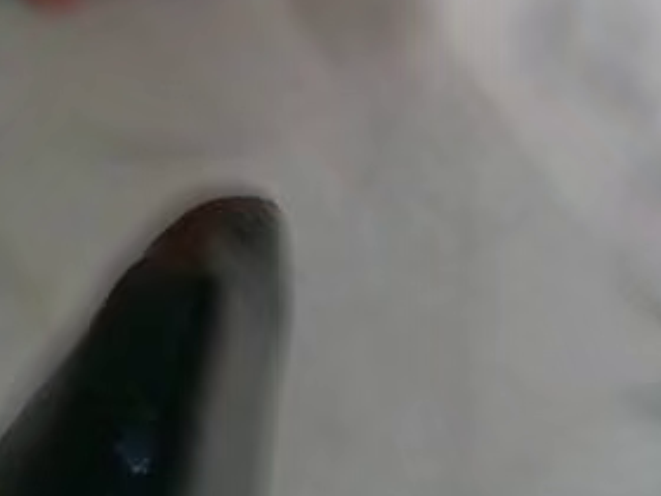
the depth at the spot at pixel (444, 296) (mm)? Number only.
685
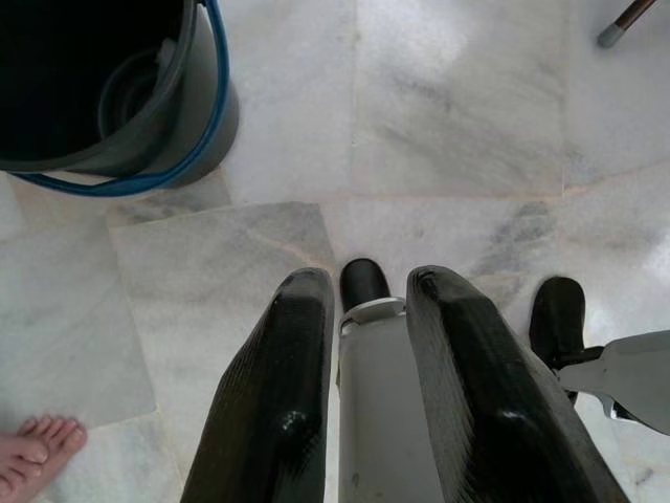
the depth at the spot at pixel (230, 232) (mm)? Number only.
648
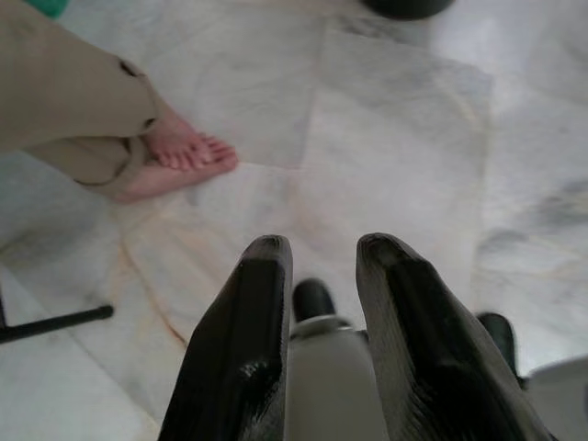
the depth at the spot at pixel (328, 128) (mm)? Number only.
691
